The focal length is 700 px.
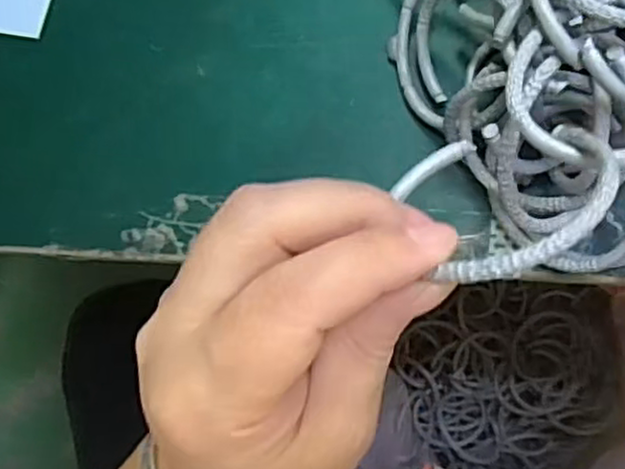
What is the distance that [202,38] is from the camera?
0.29 m

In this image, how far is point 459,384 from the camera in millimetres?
611

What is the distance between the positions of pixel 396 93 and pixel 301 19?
0.171 feet

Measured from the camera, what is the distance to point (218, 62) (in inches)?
11.39

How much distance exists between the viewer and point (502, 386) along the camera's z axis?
60.4cm

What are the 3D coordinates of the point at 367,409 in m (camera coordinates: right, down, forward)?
(0.015, 0.046, 0.186)

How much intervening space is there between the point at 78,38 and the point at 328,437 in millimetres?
209

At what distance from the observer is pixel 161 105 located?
0.950 feet

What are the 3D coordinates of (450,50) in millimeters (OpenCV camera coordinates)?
(55, -74, 271)

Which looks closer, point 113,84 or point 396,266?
point 396,266

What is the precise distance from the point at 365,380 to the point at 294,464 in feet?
0.09

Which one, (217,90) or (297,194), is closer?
(297,194)

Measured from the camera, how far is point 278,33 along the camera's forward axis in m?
0.29

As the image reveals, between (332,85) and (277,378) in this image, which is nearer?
(277,378)

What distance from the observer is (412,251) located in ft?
0.53

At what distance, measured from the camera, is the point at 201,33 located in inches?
11.50

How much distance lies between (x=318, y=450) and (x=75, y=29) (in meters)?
0.21

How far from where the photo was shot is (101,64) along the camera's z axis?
29.7 centimetres

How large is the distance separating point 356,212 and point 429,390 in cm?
47.2

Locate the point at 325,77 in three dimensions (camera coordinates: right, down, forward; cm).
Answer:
(0.6, -6.4, 28.1)

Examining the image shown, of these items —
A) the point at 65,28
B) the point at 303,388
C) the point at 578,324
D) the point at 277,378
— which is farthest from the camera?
the point at 578,324

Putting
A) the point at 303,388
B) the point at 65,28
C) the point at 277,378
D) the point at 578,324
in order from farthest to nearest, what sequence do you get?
the point at 578,324 → the point at 65,28 → the point at 303,388 → the point at 277,378

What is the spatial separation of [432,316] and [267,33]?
38.8 cm
